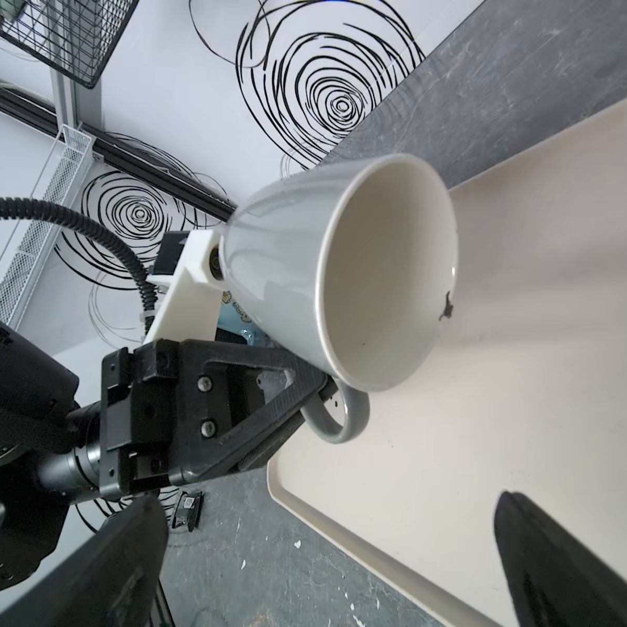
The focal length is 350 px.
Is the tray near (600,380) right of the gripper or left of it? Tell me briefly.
It's right for the tray near (600,380).

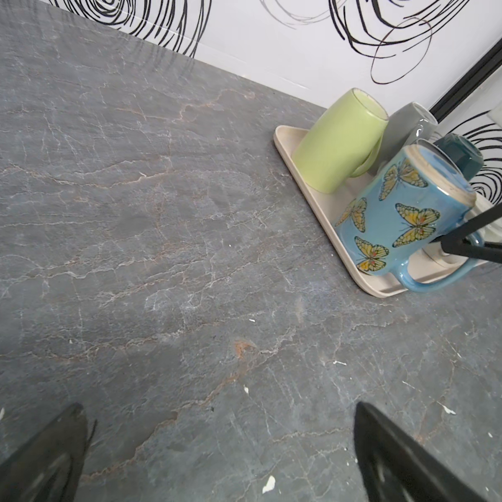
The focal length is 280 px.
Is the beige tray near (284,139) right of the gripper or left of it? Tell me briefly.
It's right for the beige tray near (284,139).

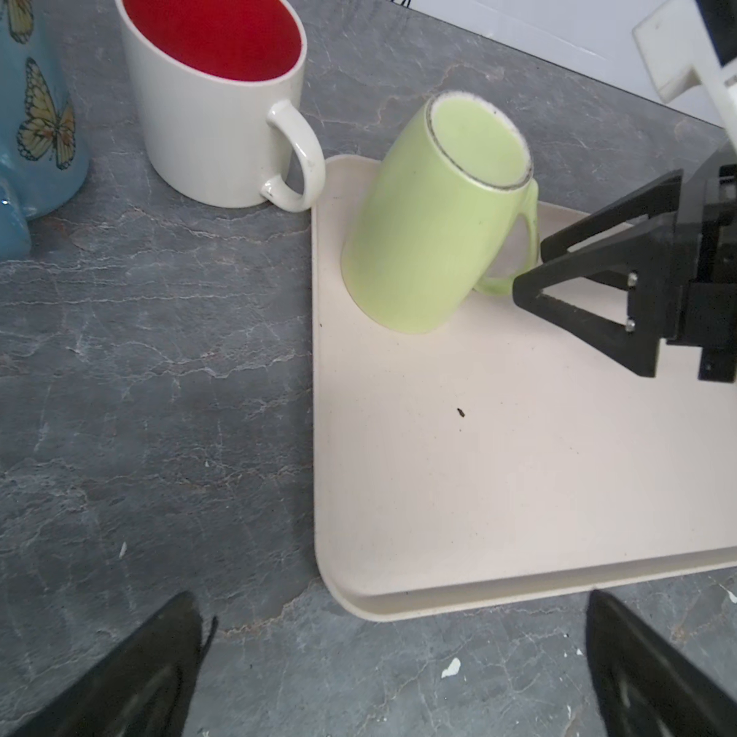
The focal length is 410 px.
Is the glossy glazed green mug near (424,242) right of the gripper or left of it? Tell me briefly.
It's right for the glossy glazed green mug near (424,242).

